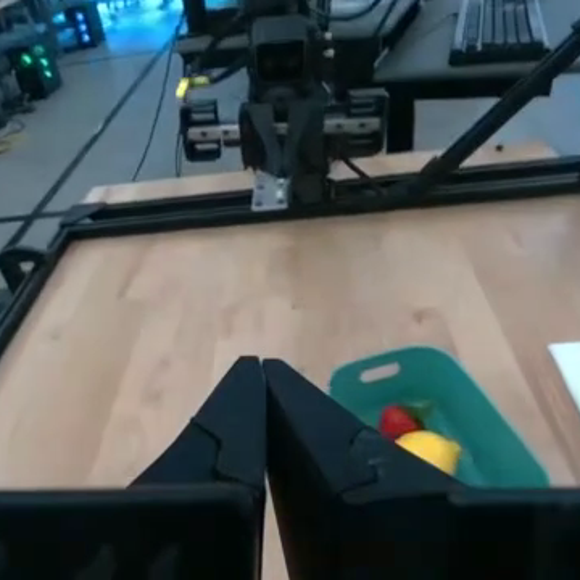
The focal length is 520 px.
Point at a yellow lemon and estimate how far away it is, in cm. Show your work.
Position in the image: (427, 440)
Edges: (408, 434), (457, 461)
Span in pixels = √((457 - 408)² + (461 - 434)²) = 56 px
Physical span ≈ 4.0 cm
Distance from the camera = focal length × physical span / span in pixels = 520 × 4.0 / 56 = 37.1 cm
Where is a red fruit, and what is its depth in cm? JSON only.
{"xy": [398, 421], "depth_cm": 40.1}
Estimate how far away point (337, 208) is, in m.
0.722
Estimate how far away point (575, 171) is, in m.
0.685
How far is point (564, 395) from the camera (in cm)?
43.2
